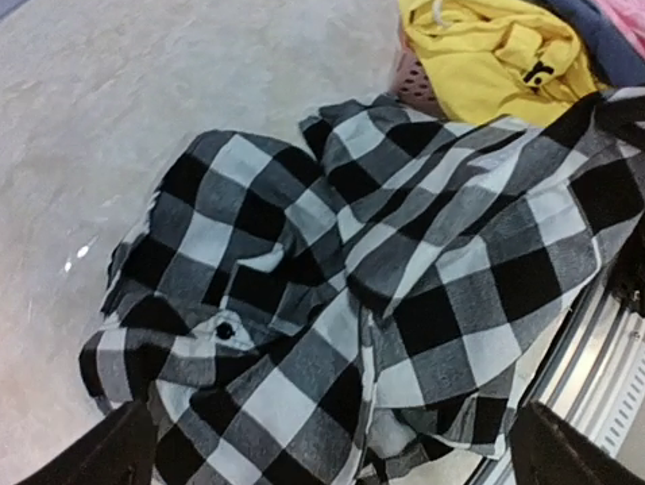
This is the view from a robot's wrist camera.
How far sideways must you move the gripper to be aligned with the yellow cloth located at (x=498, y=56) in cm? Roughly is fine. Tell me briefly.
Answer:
Roughly 14 cm right.
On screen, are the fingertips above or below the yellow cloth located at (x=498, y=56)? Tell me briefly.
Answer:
The fingertips appear below the yellow cloth located at (x=498, y=56) in the camera image.
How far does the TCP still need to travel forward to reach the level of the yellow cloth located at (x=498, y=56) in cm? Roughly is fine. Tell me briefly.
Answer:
The yellow cloth located at (x=498, y=56): 32 cm.
